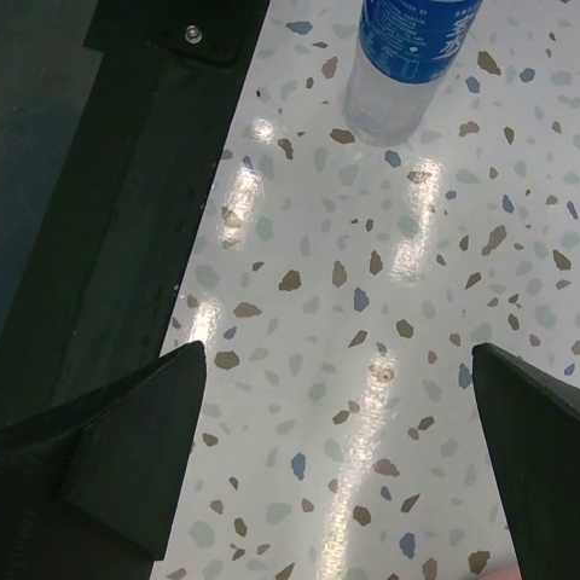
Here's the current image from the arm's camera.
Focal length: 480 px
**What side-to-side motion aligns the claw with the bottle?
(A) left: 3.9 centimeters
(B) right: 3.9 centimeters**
(B)

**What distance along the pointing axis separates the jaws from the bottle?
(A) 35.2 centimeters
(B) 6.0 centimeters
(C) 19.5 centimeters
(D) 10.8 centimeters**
(C)

